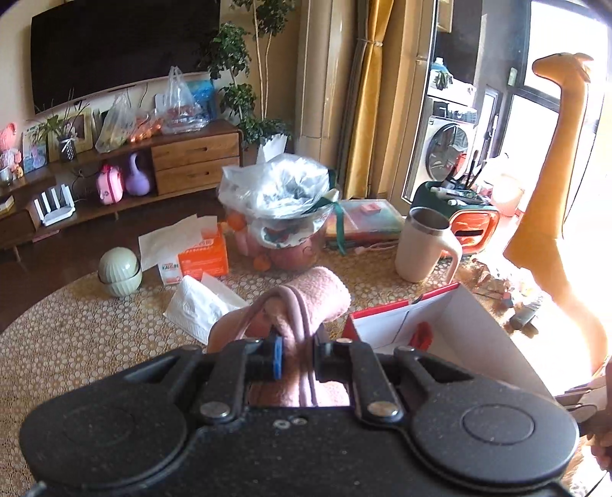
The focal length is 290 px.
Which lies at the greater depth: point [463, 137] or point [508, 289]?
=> point [463, 137]
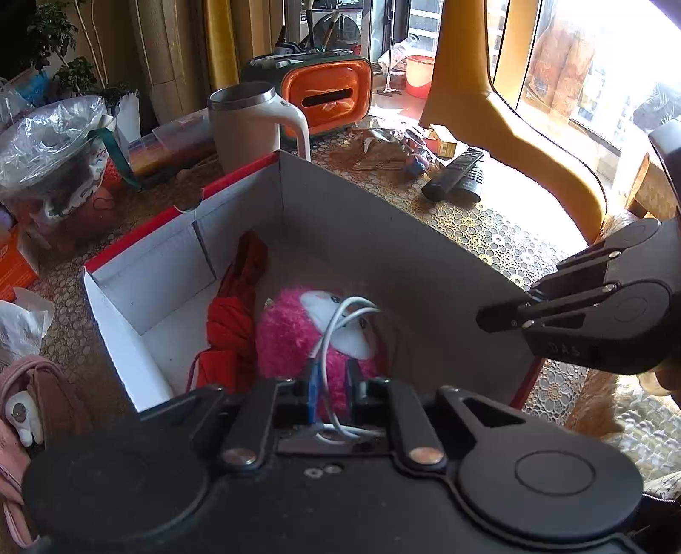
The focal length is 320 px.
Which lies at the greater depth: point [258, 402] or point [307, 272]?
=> point [307, 272]
